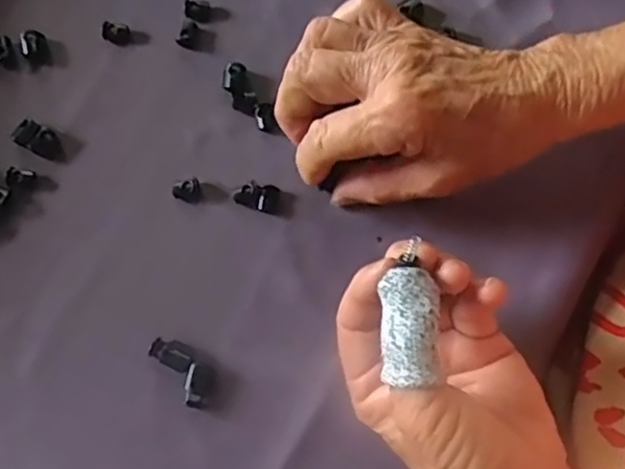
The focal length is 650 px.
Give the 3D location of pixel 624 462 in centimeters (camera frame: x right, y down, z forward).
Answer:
(13.1, 9.6, 27.2)

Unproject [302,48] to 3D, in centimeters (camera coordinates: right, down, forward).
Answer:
(-0.5, -8.4, 29.4)

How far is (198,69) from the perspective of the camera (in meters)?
0.350

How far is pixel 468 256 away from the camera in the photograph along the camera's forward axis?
0.326 m

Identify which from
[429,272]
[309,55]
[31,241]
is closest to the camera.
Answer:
[429,272]

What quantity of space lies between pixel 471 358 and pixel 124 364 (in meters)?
0.163

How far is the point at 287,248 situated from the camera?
1.065 ft

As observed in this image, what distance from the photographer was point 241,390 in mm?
312

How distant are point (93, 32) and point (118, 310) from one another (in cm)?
15.5

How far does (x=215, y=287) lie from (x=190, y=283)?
0.013 meters

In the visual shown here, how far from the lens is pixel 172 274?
1.055 feet

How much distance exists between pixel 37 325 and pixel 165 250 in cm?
7.2

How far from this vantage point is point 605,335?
32.2 centimetres

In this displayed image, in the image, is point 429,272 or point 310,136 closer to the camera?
point 429,272

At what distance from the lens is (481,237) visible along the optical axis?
0.329 metres

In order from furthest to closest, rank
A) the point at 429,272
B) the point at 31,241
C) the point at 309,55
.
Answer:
the point at 31,241
the point at 309,55
the point at 429,272

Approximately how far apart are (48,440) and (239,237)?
131 millimetres

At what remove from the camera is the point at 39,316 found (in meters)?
0.320

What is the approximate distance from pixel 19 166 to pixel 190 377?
143 millimetres

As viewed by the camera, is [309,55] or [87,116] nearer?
[309,55]

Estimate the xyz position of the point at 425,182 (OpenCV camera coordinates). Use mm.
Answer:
(51, -24, 294)

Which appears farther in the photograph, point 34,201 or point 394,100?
point 34,201

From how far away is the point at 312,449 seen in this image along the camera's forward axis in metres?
0.304
